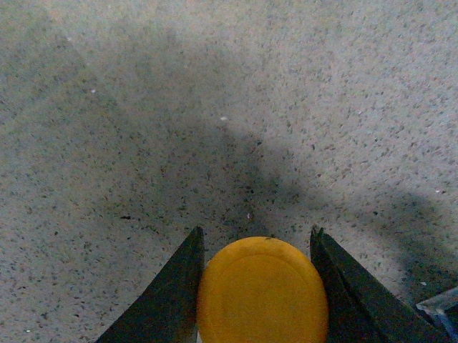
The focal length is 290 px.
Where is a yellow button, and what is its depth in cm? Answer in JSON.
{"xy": [262, 296], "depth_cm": 7.9}
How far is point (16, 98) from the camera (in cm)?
22.2
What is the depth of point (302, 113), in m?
0.20
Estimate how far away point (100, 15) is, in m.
0.25
